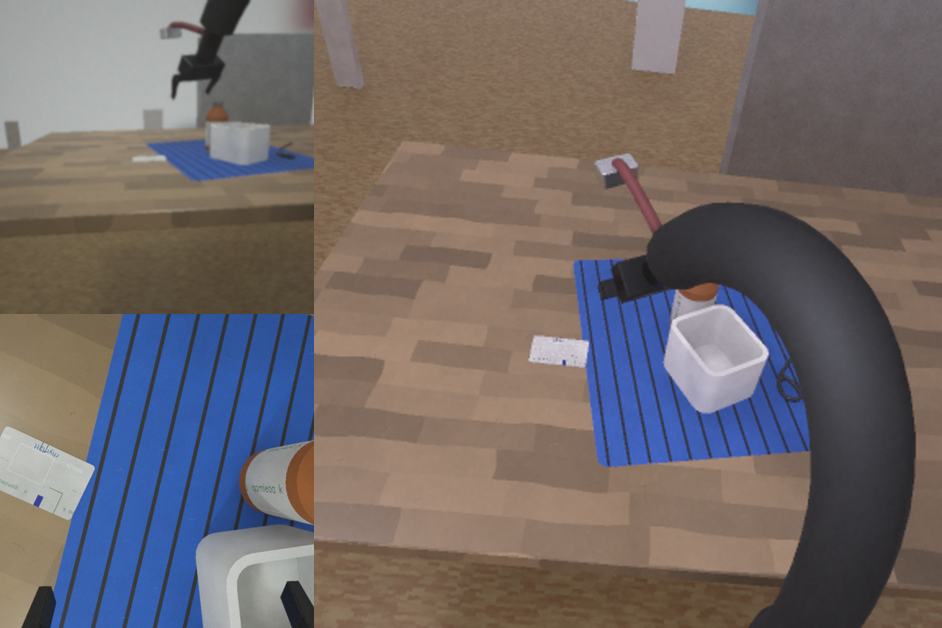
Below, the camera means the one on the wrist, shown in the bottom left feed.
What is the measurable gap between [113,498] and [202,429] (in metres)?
0.106

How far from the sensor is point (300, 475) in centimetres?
20.8

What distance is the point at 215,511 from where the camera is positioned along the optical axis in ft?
0.992

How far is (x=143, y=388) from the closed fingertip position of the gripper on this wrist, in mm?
207

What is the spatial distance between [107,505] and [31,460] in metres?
0.078

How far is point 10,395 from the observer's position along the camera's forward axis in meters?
0.280

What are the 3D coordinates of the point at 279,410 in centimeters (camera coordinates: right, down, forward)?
(12.1, -6.0, 31.3)

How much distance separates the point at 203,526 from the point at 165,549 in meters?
0.042

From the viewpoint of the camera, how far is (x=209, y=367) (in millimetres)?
305

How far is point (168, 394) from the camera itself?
29.9cm

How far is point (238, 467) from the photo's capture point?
1.005 feet

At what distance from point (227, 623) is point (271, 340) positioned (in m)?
0.261

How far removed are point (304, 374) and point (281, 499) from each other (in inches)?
6.12

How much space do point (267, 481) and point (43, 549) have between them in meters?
0.201

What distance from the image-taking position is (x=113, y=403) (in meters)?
0.292

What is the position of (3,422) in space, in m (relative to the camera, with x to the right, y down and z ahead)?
(-0.136, -0.043, 0.279)

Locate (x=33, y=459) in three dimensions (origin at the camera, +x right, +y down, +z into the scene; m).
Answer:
(-0.110, -0.010, 0.281)

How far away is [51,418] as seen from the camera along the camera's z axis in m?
0.285

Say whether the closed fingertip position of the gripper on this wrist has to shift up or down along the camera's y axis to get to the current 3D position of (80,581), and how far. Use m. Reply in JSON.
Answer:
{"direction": "down", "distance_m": 0.048}

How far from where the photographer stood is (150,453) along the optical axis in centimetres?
29.6
